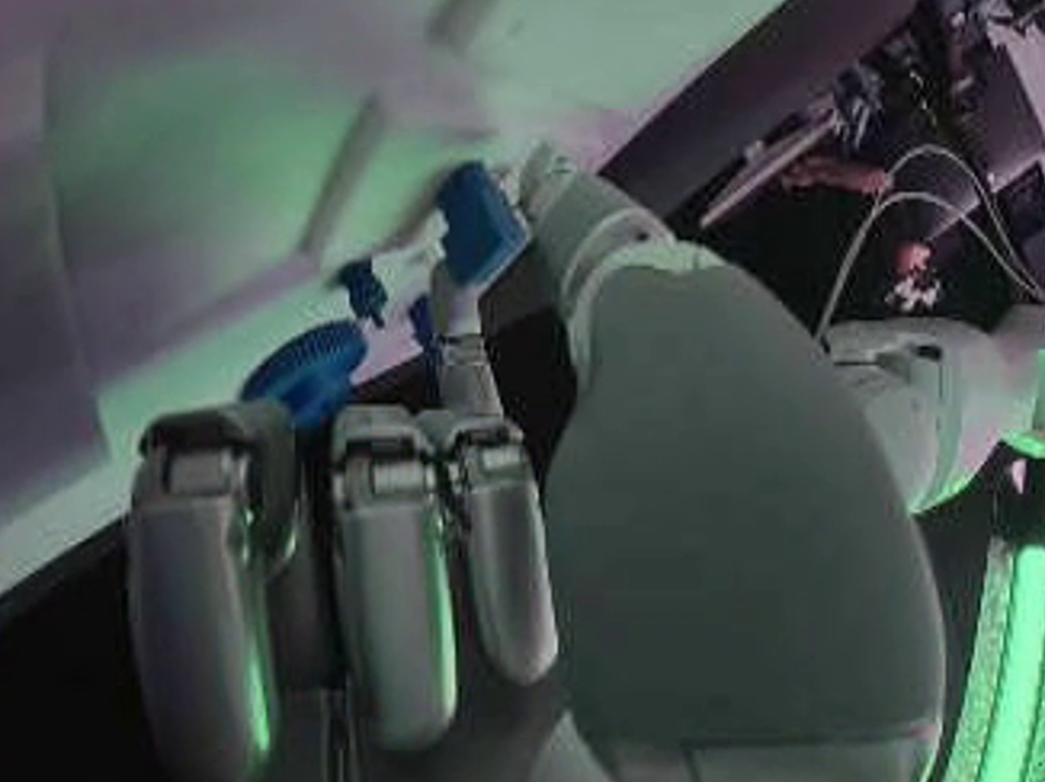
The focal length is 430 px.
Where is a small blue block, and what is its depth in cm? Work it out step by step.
Location: (482, 238)
Endpoints: (446, 241), (509, 202)
Size in pixels = √((509 − 446)² + (241 − 202)²) = 74 px
Physical size ≈ 2.1 cm
Distance from the camera = focal length × physical size / size in pixels = 430 × 2.1 / 74 = 12.2 cm
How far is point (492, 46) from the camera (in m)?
0.09
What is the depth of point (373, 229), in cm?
12.1
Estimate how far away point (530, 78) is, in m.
0.11
